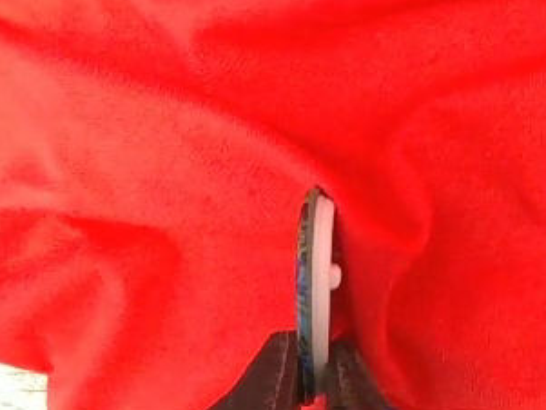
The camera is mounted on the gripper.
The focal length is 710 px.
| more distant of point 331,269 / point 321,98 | Point 321,98 |
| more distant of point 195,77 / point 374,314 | Point 195,77 |
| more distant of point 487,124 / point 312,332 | Point 487,124 |
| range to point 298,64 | 0.165 meters |
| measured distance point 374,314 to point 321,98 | 0.051 meters |
